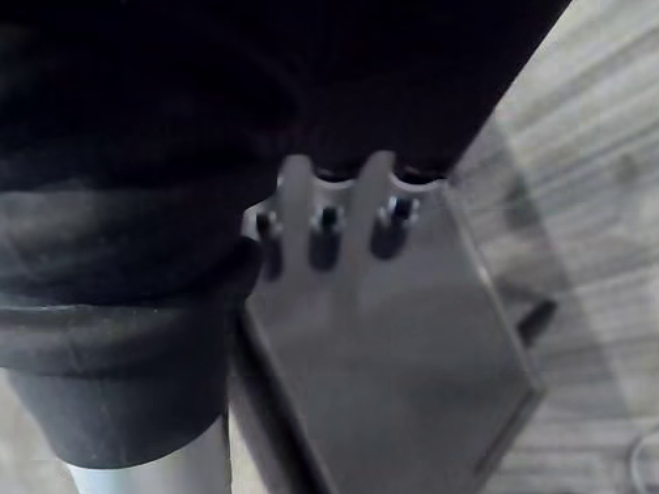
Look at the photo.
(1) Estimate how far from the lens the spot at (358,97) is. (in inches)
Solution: 3.0
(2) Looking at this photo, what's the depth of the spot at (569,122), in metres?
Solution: 0.565
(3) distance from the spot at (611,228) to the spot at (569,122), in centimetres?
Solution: 15.1
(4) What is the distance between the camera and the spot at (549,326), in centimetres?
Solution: 65.2
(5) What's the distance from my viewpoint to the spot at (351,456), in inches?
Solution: 11.2
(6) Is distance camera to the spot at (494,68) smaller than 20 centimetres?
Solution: Yes
